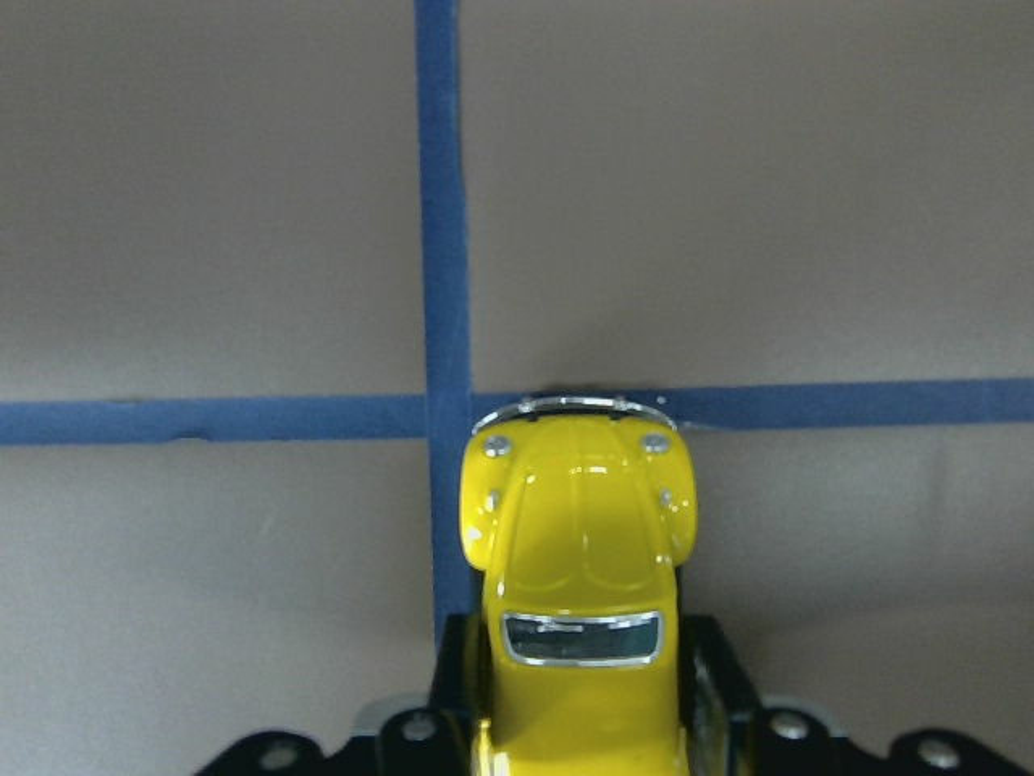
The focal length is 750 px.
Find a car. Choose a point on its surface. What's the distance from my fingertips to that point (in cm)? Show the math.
Where the fingertips would meet: pixel (579, 659), depth ≈ 16.0 cm
Car: pixel (575, 484), depth ≈ 14.3 cm
Forward = object depth − fingertip depth = 14.3 − 16.0 = -1.7 cm
Right of the fingertips ≈ -0.2 cm
Down from the fingertips ≈ -4.0 cm
Straight-line distance = √(forward² + right² + down²) = √((-1.7)² + (-0.2)² + (-4.0)²) = 4.4 cm
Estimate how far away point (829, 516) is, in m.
0.170
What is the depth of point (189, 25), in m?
0.162
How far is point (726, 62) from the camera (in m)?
0.161
